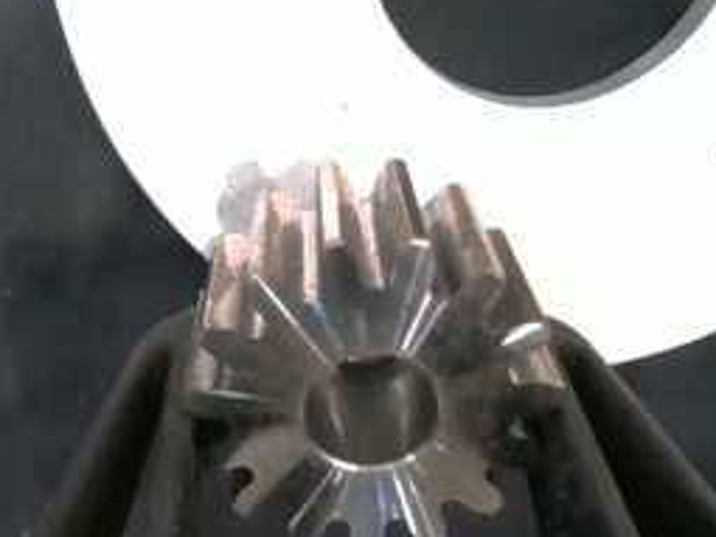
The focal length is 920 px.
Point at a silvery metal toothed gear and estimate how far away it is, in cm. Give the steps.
Position in the image: (374, 366)
Opposite edges: (197, 318), (554, 393)
Apparent size = √((554 − 197)² + (393 − 318)²) = 365 px
Actual size ≈ 3.9 cm
Distance = focal length × actual size ÷ apparent size = 920 × 3.9 ÷ 365 = 9.8 cm
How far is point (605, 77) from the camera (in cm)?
13.2
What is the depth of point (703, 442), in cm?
16.1
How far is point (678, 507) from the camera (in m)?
0.087
